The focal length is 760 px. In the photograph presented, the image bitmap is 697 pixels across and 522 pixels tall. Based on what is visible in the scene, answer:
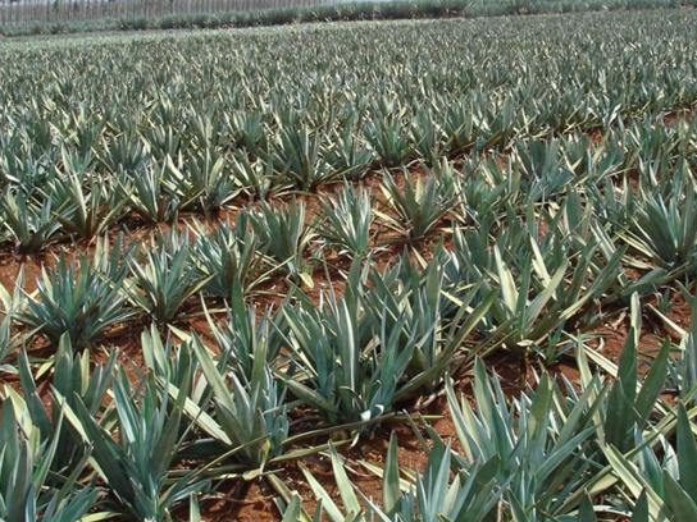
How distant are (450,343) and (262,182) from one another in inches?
103

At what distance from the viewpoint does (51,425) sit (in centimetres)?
195

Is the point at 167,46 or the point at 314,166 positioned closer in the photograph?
the point at 314,166

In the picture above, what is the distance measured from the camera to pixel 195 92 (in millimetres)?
8057

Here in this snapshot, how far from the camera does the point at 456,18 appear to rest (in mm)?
29898

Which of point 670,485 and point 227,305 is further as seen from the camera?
point 227,305

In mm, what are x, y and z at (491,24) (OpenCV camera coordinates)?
(3964, -6551, 20990)

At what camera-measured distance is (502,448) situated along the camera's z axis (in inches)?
67.2

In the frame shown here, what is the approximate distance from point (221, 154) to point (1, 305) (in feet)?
7.49

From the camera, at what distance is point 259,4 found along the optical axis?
6462 centimetres

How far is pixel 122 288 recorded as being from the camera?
3053 millimetres

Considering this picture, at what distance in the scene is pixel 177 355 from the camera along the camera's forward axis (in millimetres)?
2282

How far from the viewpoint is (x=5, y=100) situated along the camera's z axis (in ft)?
26.4

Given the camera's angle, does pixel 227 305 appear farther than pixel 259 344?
Yes

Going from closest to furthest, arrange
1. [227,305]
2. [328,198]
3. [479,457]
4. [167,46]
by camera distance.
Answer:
[479,457], [227,305], [328,198], [167,46]

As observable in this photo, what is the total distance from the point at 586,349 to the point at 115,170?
3.61 meters

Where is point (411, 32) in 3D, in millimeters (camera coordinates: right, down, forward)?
(1564, -5615, 18680)

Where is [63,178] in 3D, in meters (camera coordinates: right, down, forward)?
(-1.62, -0.47, 4.40)

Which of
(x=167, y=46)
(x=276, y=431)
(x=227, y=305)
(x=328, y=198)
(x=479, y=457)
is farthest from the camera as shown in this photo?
(x=167, y=46)

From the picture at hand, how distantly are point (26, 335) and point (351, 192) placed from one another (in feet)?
5.65

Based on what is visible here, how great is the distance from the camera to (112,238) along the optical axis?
171 inches

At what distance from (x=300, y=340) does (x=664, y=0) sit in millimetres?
34886

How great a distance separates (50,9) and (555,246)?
63.4 meters
